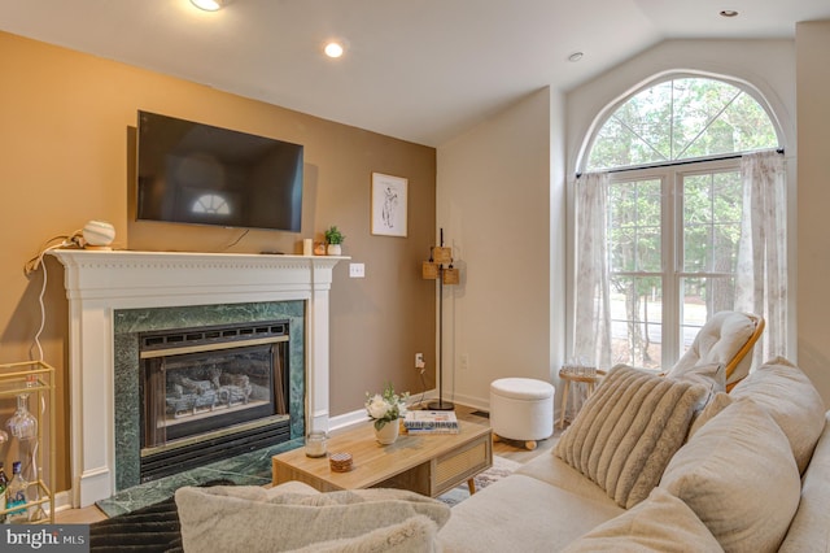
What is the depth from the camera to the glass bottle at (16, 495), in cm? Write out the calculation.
Opposite edges: (17, 461), (16, 522)
Physical size across the view ≈ 29.1 cm
Size in the image = √((17 - 16)² + (522 - 461)²) = 61 px
Focal length ≈ 500 px
Depth = focal length · physical size / size in the image = 500 · 29.1 / 61 = 238.5 cm
